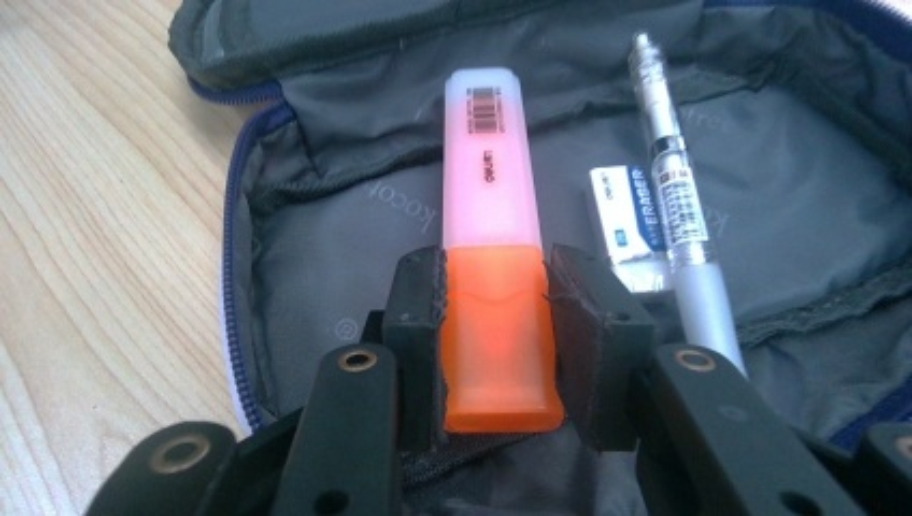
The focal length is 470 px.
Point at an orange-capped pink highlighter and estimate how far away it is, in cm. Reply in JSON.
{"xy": [495, 334], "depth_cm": 9.2}
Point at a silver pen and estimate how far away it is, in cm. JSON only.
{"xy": [702, 295], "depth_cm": 11.8}
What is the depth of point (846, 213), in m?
0.143
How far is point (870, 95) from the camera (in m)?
0.152
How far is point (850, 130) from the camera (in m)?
0.159
